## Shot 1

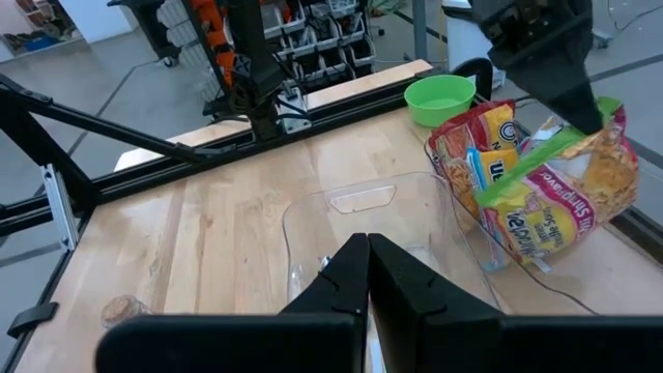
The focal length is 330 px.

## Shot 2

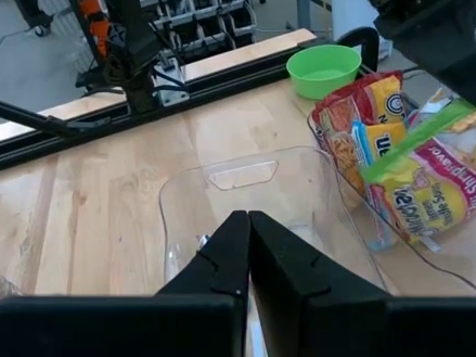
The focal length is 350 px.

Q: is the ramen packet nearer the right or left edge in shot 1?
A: Right.
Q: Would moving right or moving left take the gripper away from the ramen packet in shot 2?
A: Left.
